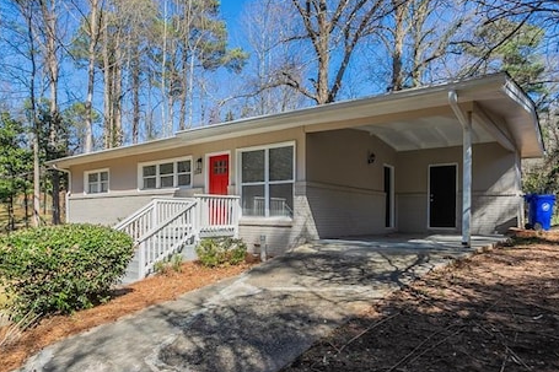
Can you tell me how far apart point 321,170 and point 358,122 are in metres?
1.50

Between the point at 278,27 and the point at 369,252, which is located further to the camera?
the point at 278,27

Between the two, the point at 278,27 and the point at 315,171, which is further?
the point at 278,27

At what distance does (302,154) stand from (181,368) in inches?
215

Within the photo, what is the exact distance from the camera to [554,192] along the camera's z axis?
15629 millimetres

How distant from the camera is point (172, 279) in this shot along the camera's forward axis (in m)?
6.68

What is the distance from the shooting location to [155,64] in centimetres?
2342

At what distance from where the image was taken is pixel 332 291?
16.7ft

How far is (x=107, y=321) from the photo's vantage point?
4618 millimetres

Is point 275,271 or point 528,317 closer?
point 528,317

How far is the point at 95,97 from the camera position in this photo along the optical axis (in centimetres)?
2216

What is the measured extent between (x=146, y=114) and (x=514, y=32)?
2343 centimetres

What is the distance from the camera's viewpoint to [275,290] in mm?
5354

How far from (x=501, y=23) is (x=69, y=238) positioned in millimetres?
8694

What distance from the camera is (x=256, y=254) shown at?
8549 mm

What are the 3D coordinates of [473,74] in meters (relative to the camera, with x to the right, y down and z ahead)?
(3.54, -2.05, 7.32)

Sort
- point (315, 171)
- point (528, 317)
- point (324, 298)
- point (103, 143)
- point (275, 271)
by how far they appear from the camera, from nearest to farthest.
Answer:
point (528, 317)
point (324, 298)
point (275, 271)
point (315, 171)
point (103, 143)

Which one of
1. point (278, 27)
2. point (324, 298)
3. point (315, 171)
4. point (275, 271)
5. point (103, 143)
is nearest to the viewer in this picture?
point (324, 298)

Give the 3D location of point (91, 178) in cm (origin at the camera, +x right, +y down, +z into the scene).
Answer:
(-748, -30, 1524)

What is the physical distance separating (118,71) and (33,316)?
2061cm

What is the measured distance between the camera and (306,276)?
5.93m

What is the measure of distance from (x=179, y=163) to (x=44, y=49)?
10638mm

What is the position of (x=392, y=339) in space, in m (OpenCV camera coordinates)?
(0.97, 1.33, 3.50)
